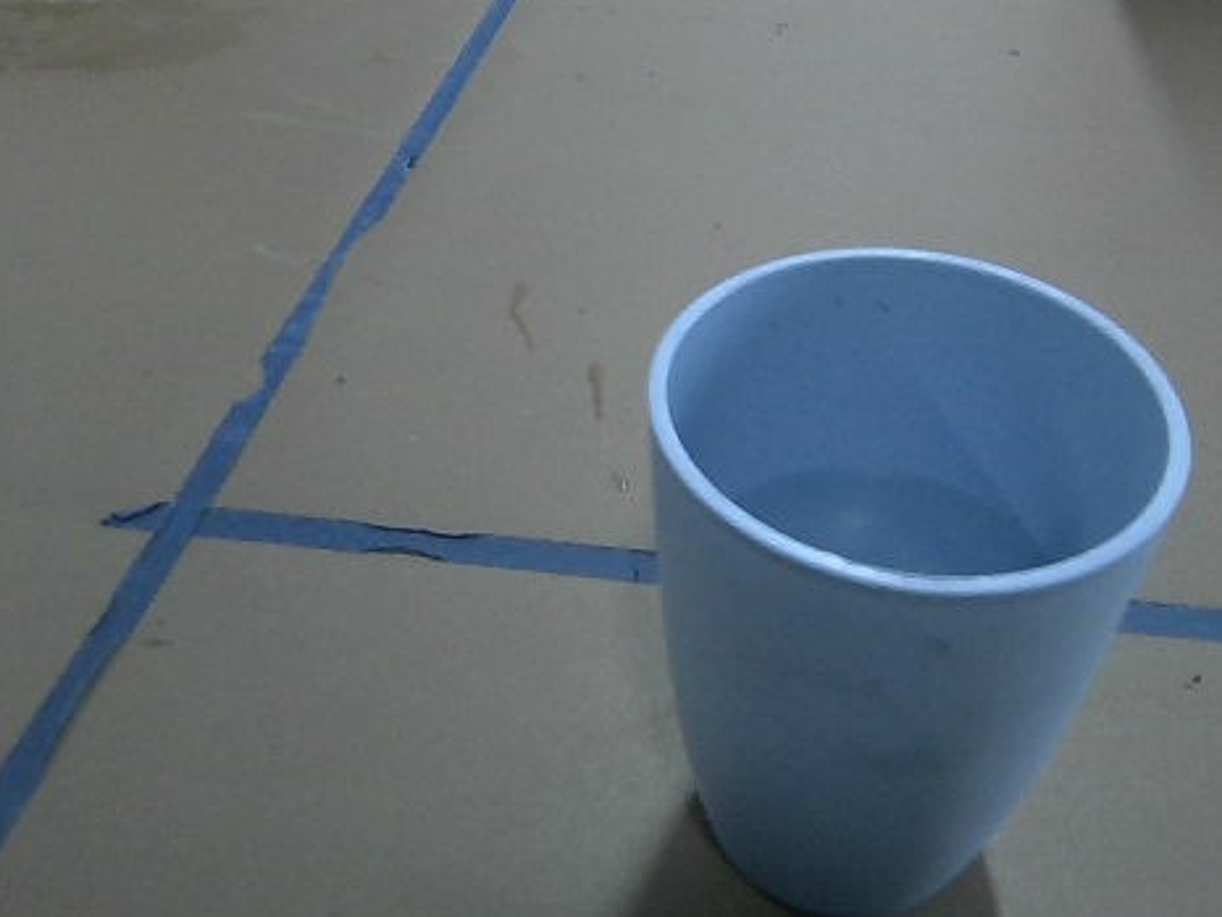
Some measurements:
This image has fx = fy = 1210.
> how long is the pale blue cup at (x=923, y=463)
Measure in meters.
0.114 m
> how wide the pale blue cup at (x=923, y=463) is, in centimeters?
7.1 cm
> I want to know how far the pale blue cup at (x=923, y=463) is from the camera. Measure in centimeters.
22.6 cm
